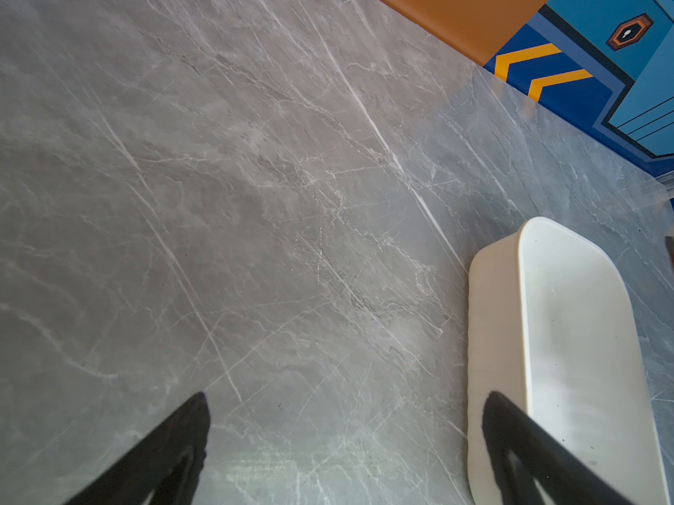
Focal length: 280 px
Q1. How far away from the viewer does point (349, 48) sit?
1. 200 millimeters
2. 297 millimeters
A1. 2

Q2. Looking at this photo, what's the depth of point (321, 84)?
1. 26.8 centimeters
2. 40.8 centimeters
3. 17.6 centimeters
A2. 1

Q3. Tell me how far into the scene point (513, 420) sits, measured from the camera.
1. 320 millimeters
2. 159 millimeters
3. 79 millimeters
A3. 3

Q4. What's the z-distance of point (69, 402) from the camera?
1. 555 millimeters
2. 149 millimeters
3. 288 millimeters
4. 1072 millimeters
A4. 2

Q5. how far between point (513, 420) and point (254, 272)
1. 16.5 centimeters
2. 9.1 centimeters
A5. 1

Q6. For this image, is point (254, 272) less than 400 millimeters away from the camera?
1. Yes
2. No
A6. 1

